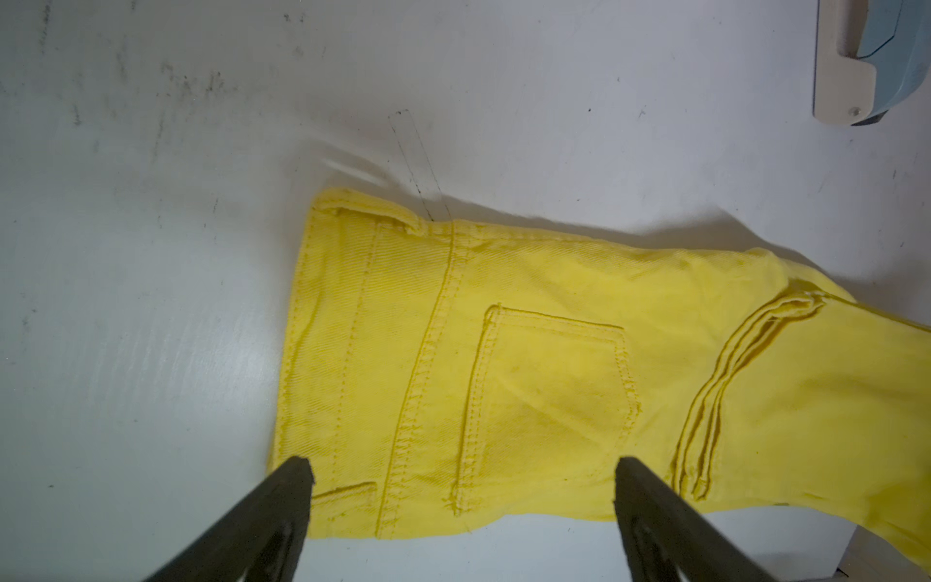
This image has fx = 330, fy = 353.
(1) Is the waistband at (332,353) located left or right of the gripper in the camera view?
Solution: left
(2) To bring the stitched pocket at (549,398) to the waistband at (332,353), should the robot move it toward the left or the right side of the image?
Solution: left
